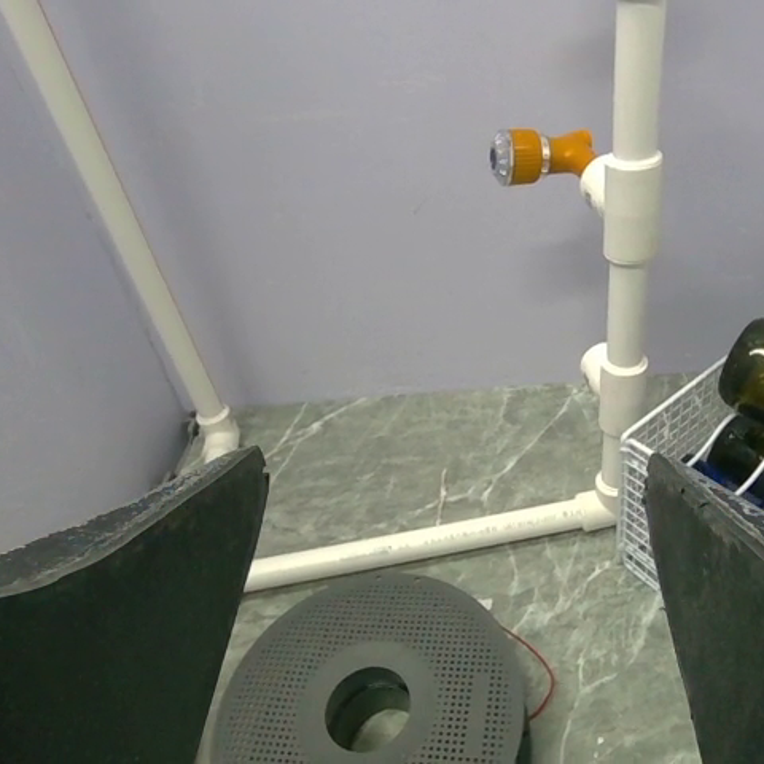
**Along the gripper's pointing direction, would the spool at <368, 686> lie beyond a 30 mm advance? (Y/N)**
Y

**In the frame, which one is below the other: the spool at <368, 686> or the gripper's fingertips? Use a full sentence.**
The spool at <368, 686> appears below the gripper's fingertips in the frame.

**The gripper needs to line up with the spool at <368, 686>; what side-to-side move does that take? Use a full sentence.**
In the left-right direction, the spool at <368, 686> is displaced from the claw by 0.072 m left.

